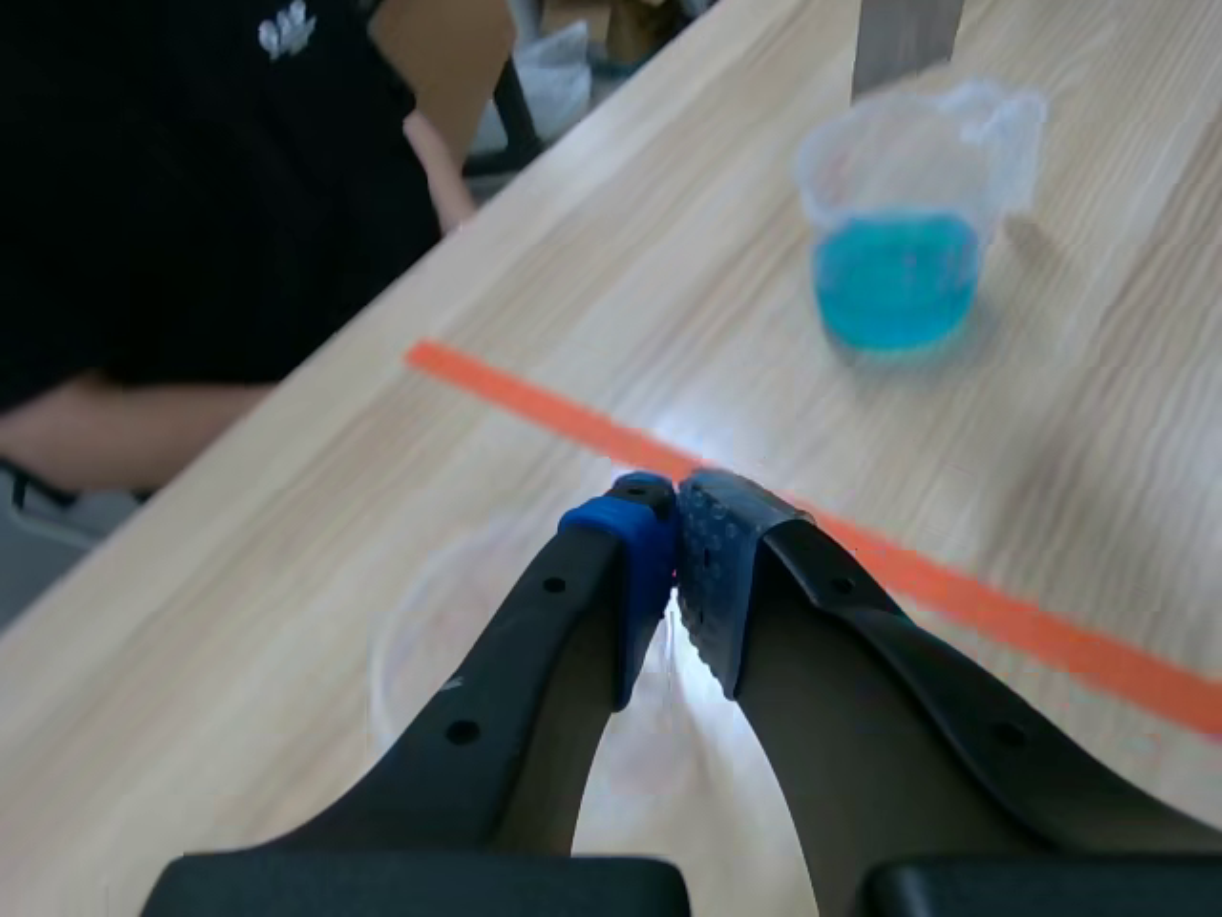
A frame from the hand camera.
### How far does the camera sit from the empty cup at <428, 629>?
The depth is 24.9 cm.

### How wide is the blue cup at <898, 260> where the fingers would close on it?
7.3 cm, roughly.

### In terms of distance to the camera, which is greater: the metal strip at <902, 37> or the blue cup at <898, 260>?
The blue cup is more distant.

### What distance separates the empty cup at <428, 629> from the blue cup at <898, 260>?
The distance is about 24.2 cm.

